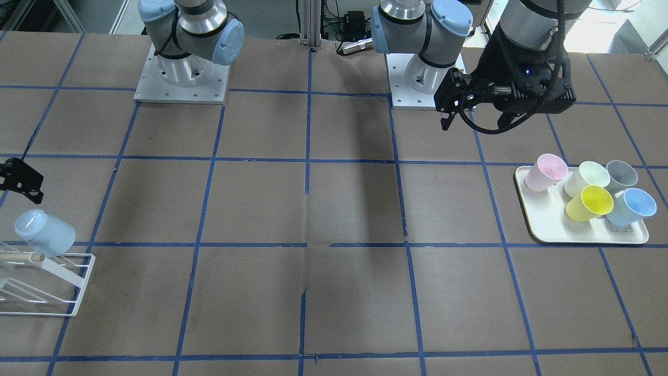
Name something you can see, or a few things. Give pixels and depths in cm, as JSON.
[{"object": "yellow plastic cup", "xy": [594, 200], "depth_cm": 89.3}, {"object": "cream plastic tray", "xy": [547, 219], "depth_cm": 91.1}, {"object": "blue plastic cup on tray", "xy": [629, 209], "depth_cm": 86.0}, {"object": "grey plastic cup", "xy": [622, 176], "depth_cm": 92.6}, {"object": "pink plastic cup", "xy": [548, 168], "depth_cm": 94.0}, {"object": "pale green plastic cup", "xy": [592, 173], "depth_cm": 92.3}]
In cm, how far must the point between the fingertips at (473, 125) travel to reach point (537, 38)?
18.8
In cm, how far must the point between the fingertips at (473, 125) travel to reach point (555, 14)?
21.6
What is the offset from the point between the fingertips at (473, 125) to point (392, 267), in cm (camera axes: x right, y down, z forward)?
-8.6, 27.8, 26.3
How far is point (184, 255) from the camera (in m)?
0.828
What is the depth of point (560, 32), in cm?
37.8
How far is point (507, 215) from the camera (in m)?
0.911
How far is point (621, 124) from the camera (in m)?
1.090
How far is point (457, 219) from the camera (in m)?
0.904
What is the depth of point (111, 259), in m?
0.815
